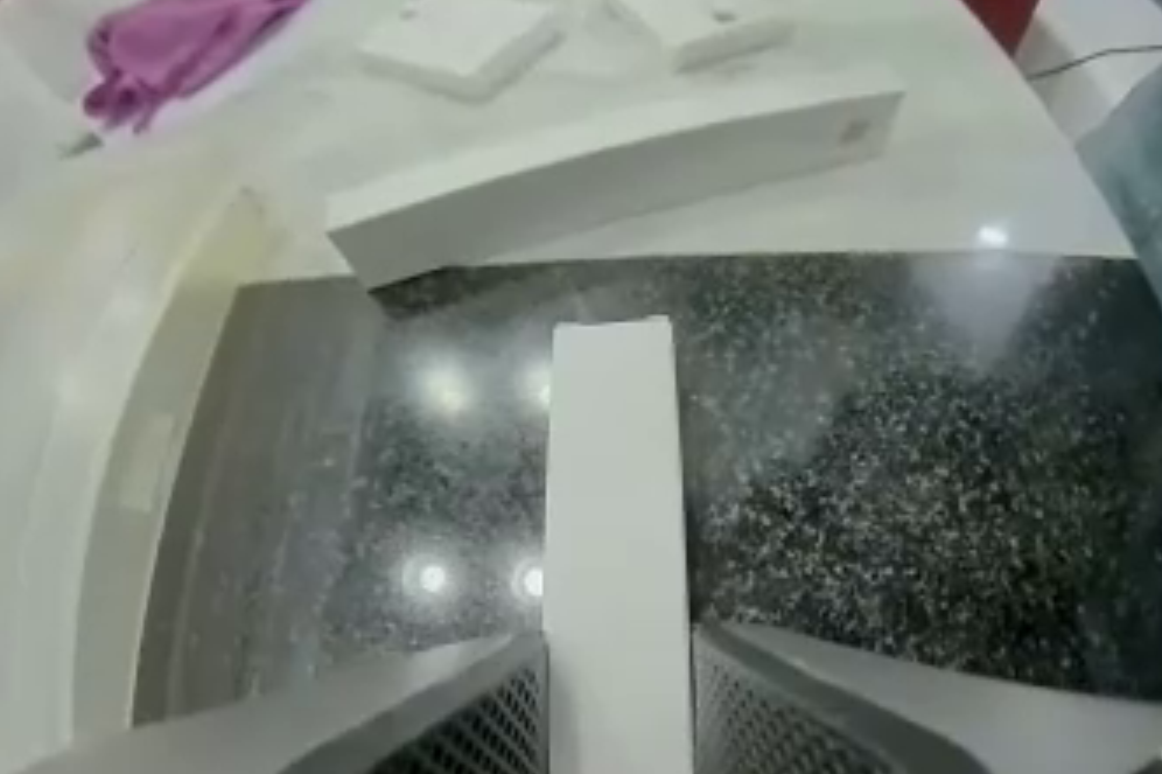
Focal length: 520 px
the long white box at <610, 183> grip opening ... 31 millimetres
